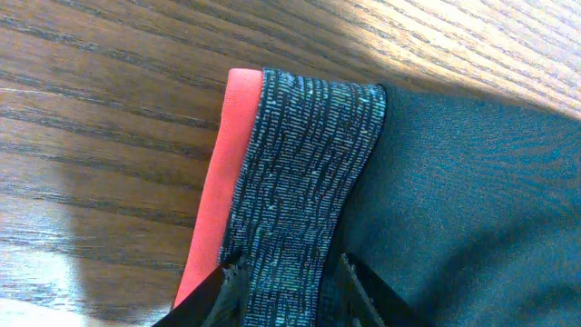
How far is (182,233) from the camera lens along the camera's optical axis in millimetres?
90

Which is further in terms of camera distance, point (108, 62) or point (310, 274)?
point (310, 274)

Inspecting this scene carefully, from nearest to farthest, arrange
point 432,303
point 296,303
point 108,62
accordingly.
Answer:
1. point 108,62
2. point 296,303
3. point 432,303

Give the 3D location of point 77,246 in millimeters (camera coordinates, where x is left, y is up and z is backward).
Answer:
(60, -23, -81)

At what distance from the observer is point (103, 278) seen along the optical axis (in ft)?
0.28

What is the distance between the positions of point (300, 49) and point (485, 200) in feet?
0.34

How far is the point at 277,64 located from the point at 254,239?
57mm

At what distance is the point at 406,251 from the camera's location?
117 mm

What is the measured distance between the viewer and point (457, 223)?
0.409ft

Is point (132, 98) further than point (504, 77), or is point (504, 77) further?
point (504, 77)

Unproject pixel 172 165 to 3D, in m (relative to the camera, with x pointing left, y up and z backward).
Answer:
(0.036, -0.001, -0.088)

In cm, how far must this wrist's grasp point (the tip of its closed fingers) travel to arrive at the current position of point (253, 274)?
1.2

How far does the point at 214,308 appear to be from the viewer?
6.2cm

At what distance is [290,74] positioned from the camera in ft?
0.29

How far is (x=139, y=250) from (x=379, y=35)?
0.356ft

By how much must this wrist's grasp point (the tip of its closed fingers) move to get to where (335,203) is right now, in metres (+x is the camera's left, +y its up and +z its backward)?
(-0.015, 0.020, -0.005)

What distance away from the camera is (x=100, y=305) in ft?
0.28

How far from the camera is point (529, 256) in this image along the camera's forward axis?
0.464 ft

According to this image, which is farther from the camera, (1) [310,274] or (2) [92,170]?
(1) [310,274]

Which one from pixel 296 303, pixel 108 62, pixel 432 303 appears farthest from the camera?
pixel 432 303

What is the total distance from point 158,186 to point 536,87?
0.565 feet

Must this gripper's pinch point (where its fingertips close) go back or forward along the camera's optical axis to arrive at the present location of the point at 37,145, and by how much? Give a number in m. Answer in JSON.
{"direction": "back", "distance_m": 0.020}

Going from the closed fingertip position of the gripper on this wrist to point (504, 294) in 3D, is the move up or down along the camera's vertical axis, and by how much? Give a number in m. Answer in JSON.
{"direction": "down", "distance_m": 0.028}

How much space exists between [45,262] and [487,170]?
163mm

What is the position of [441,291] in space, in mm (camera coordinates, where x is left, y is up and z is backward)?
(-63, -54, -124)

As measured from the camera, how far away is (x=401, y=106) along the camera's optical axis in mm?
108
